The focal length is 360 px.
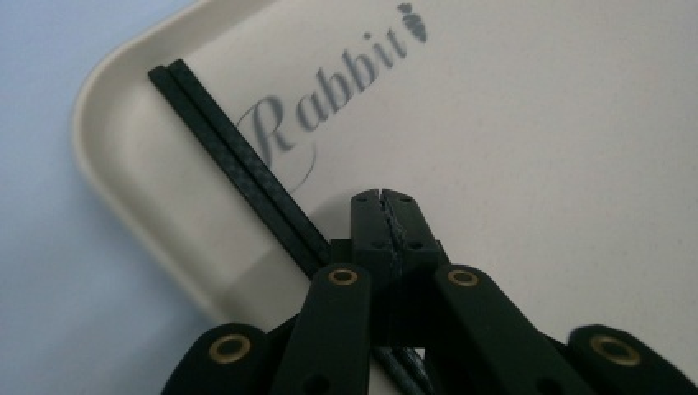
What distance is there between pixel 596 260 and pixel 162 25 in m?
0.17

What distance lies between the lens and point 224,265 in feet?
0.35

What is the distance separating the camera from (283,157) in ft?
0.40

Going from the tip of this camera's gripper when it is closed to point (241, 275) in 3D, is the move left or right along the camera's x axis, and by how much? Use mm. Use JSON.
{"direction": "left", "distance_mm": 42}

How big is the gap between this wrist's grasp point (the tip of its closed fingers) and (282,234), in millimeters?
31

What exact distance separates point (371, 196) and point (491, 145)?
0.06 metres

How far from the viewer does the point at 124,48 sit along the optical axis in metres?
0.11

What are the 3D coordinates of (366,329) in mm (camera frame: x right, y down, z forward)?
(3, 21, 56)

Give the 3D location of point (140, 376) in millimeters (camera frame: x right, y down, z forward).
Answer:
(-57, 49, 97)

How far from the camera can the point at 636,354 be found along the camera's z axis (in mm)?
54

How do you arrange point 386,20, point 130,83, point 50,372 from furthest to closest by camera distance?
point 386,20 > point 130,83 > point 50,372

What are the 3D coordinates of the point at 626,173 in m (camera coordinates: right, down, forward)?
(0.109, -0.010, 0.140)

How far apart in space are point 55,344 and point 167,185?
0.05 meters

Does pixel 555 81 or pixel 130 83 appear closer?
pixel 130 83

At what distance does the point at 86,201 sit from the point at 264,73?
7.2 cm

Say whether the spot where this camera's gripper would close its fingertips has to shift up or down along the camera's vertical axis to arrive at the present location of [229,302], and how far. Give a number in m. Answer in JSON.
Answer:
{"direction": "down", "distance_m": 0.023}

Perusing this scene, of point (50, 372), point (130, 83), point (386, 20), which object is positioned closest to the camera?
point (50, 372)

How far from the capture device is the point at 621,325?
0.392 feet

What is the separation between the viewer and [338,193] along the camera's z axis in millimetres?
121

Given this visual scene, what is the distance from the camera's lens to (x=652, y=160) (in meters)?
0.14

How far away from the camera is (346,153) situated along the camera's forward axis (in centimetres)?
12.6

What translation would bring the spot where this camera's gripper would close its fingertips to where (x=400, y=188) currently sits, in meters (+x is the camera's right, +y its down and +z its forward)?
(0.008, -0.011, 0.011)

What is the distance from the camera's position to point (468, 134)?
135mm

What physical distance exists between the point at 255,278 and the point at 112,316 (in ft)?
0.13

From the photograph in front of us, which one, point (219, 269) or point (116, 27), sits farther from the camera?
point (116, 27)

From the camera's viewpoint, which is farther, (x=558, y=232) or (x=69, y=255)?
(x=558, y=232)

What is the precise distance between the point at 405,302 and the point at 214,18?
11.8 cm
